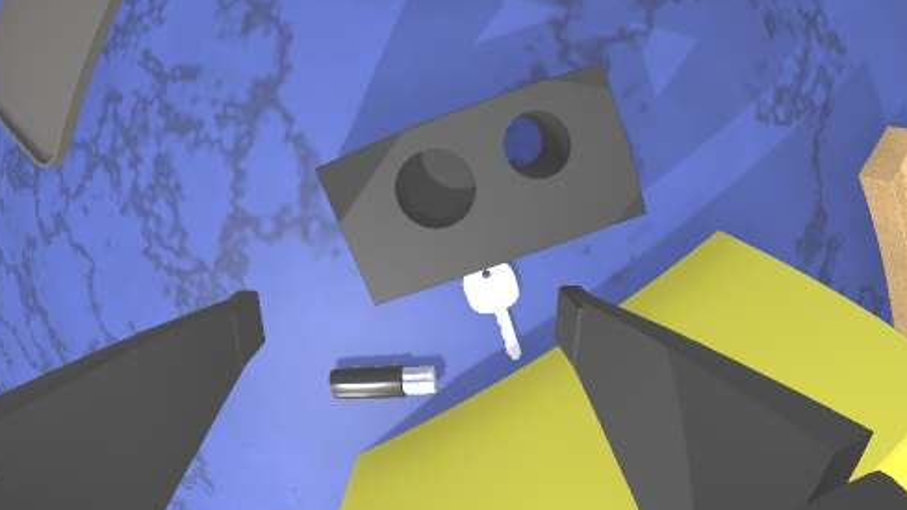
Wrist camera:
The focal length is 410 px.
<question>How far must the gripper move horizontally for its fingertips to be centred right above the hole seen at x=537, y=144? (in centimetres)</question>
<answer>6.6</answer>
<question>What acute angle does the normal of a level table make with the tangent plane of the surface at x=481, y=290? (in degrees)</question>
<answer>90</answer>
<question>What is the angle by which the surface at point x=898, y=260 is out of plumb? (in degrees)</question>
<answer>1</answer>
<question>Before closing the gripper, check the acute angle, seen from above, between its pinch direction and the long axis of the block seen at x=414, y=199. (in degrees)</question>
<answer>20</answer>
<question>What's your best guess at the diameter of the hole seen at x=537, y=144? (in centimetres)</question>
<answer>2.1</answer>
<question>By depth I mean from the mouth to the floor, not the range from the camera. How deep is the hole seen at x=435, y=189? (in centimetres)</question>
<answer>1.5</answer>
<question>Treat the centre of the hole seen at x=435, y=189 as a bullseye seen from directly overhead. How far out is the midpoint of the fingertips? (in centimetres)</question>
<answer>4.0</answer>
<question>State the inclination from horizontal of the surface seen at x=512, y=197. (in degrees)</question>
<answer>0</answer>
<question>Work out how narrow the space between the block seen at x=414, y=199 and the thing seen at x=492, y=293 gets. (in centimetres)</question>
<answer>1.3</answer>
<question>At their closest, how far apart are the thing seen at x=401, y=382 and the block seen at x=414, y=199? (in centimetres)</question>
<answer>5.1</answer>
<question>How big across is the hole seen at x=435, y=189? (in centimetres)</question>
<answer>2.4</answer>
